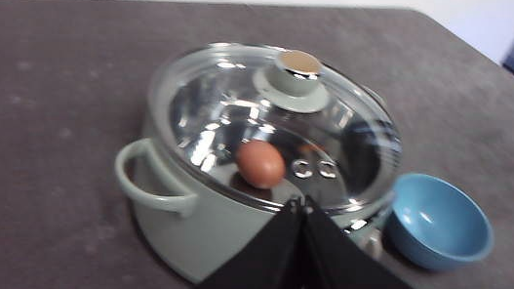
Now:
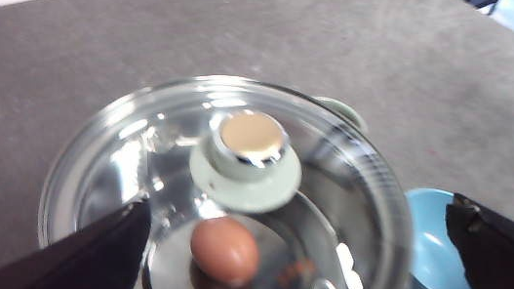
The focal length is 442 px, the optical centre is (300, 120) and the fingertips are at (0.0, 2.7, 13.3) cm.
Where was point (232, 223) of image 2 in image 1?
[268, 145]
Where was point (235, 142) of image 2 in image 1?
[288, 63]
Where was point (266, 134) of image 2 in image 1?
[310, 65]
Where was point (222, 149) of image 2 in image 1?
[278, 65]
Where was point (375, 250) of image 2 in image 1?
[373, 176]
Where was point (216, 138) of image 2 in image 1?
[275, 59]
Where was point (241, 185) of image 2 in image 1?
[284, 95]
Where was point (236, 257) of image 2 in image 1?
[268, 167]
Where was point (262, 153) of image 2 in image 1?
[304, 73]
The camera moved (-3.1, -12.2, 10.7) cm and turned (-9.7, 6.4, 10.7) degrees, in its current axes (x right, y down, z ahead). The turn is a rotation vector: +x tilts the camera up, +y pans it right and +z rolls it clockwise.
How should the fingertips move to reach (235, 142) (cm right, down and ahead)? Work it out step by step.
In image 1: (288, 63)
Lens distortion: small
With the camera's turn undone = (288, 63) rotated by (9.7, -6.4, -10.7) degrees = (219, -8)
Disparity in y = -8 - 142 = -150 px
Pixels from centre = -8 - 120 = -128 px
Depth = (focal length × move down - pixels from centre × move ahead) / disparity = (442 × (-12.2) - (-128) × 10.7) / (-150) = (-5392.4 - (-1369.6)) / (-150) = -4022.8 / (-150) = 26.8 cm
Right of the camera = (x - centre x) × depth / focal length = (235 - 300) × 26.8 / 442 = -3.9 cm
Down from the camera = (y - centre y) × depth / focal length = (142 - 120) × 26.8 / 442 = 1.3 cm
Offset = (right, down, depth) - fingertips = (-3.9, 1.3, 26.8) - (0.0, 2.7, 13.3) = (-3.9, -1.4, 13.5) cm
Would closing now pinch that exact spot? no
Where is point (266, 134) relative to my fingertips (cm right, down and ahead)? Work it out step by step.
In image 1: (310, 65)
Lens distortion: small
With the camera's turn undone = (310, 65) rotated by (9.7, -6.4, -10.7) degrees = (242, -10)
Disparity in y = -10 - 134 = -144 px
Pixels from centre = -10 - 120 = -130 px
Depth = (focal length × move down - pixels from centre × move ahead) / disparity = (442 × (-12.2) - (-130) × 10.7) / (-144) = (-5392.4 - (-1391)) / (-144) = -4001.4 / (-144) = 27.8 cm
Right of the camera = (x - centre x) × depth / focal length = (266 - 300) × 27.8 / 442 = -2.1 cm
Down from the camera = (y - centre y) × depth / focal length = (134 - 120) × 27.8 / 442 = 0.9 cm
Offset = (right, down, depth) - fingertips = (-2.1, 0.9, 27.8) - (0.0, 2.7, 13.3) = (-2.1, -1.8, 14.5) cm
Would closing now pinch that exact spot? no
